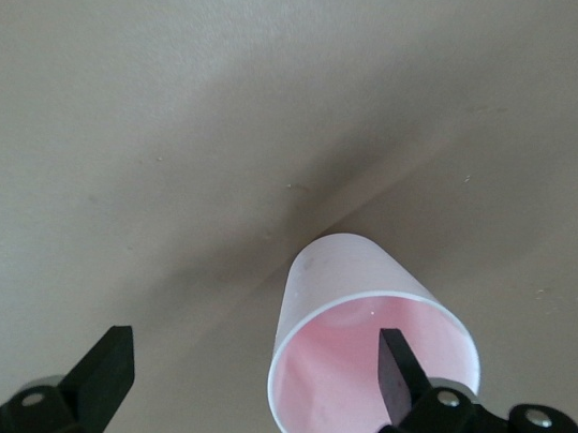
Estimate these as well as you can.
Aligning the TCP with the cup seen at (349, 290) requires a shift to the right.
